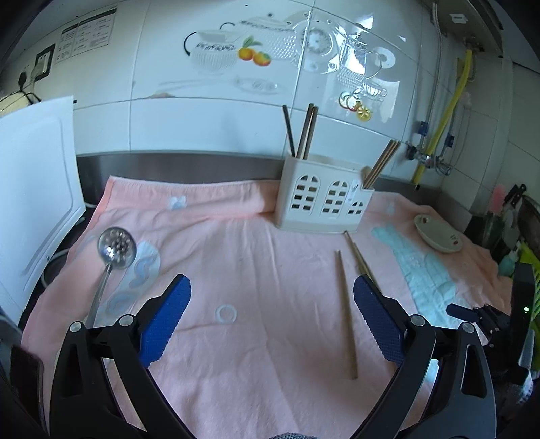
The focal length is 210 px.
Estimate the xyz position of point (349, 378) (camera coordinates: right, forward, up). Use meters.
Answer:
(0.087, 0.171, -0.180)

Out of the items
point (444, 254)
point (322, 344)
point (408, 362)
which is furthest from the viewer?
point (444, 254)

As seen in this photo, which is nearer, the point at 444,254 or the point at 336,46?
the point at 336,46

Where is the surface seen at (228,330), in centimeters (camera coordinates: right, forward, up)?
(-4.9, 21.0, -12.7)

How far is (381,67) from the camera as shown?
0.346 metres

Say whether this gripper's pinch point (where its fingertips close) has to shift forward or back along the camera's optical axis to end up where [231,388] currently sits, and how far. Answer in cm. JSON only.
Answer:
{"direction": "forward", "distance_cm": 1.9}

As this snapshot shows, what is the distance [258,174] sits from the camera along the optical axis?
41.6 cm

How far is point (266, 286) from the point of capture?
0.277 meters

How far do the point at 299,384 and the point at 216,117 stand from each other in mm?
436

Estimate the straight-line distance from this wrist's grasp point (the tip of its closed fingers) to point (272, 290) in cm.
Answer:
15.6

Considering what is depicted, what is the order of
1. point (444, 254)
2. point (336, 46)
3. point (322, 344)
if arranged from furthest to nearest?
point (444, 254) > point (336, 46) > point (322, 344)

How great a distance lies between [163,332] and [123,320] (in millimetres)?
19

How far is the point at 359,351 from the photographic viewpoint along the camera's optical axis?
0.203 meters

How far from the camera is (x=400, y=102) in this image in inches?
15.89

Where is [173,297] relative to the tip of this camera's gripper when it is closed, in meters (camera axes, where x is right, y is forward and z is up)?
(-0.048, -0.042, -0.004)

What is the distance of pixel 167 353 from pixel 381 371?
248 millimetres

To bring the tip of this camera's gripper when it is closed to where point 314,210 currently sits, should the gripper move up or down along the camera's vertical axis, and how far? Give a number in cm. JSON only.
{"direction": "up", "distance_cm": 5.0}

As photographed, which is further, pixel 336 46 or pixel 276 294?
pixel 336 46

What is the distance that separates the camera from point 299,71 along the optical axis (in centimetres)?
33.5

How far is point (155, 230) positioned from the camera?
323mm

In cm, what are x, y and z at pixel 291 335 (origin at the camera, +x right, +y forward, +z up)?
(2.3, 21.8, -13.8)

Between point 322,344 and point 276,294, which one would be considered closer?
point 322,344

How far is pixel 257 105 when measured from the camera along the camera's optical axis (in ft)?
1.185

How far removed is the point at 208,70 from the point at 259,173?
9.23 inches

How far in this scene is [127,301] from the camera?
19.9 cm

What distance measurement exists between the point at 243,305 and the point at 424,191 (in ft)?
2.166

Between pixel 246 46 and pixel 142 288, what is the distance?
1.428 feet
